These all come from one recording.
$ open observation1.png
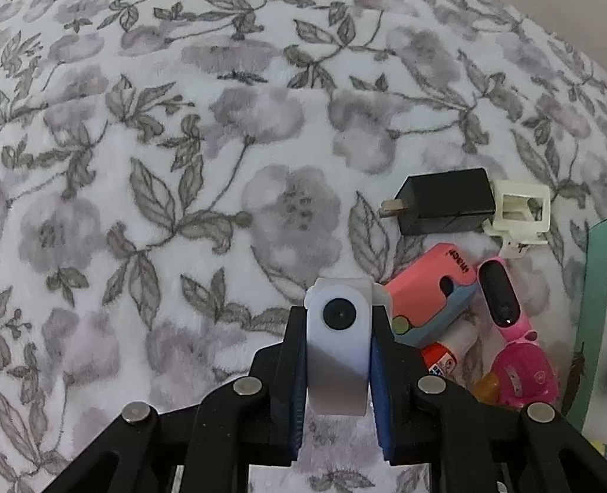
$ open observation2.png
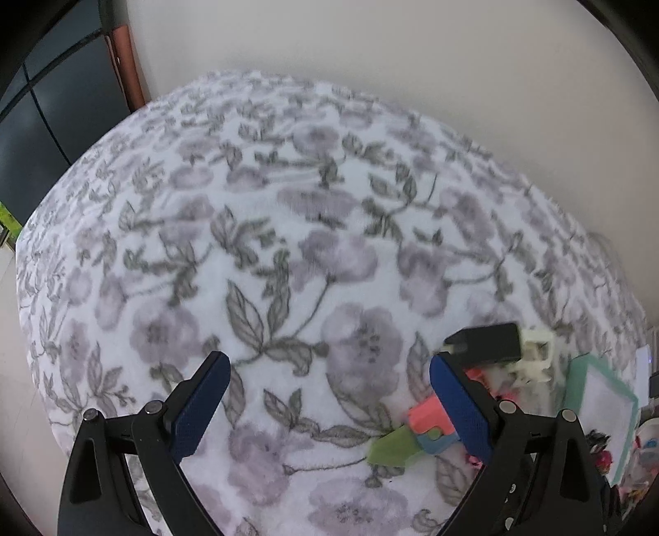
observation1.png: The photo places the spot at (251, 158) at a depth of 23.4 cm.
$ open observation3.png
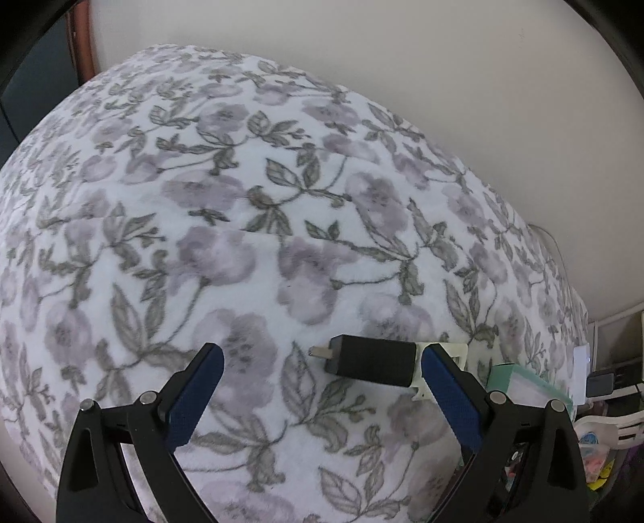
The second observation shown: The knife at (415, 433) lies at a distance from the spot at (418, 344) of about 7.0 cm.
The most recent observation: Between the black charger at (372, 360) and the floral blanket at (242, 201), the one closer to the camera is the black charger.
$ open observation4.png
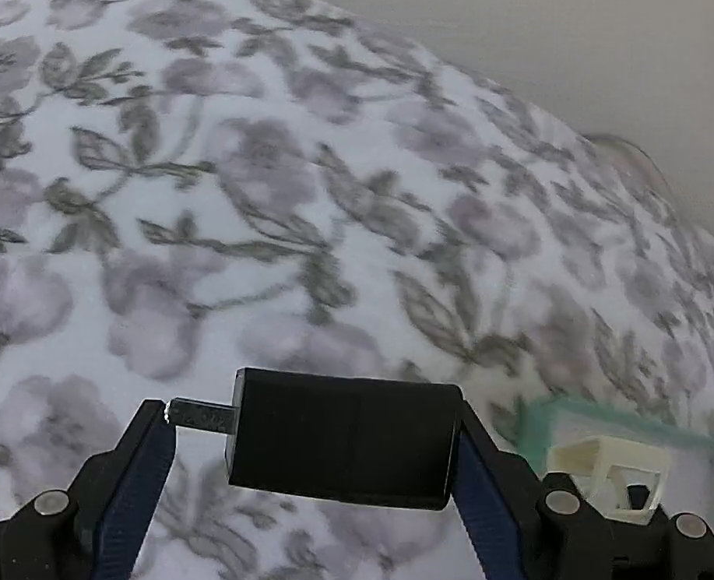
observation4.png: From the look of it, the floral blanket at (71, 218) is 21.8 cm from the camera.
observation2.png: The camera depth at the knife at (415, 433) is 13.9 cm.
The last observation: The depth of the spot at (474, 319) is 27.7 cm.
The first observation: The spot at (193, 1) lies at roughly 27.9 cm from the camera.
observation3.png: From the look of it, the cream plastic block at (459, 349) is 16.9 cm from the camera.
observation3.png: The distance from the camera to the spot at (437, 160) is 28.8 cm.
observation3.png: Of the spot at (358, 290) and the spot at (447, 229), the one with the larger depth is the spot at (447, 229).
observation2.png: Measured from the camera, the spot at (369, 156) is 27.6 cm away.
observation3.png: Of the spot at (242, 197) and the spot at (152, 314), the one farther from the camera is the spot at (242, 197).
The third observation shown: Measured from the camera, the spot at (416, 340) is 19.5 cm away.
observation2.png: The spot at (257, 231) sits 21.9 cm from the camera.
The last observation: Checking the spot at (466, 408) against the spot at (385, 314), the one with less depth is the spot at (466, 408).
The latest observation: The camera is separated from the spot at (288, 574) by 19.2 cm.
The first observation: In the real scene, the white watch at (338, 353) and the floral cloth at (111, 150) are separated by 21.7 cm, point to point.
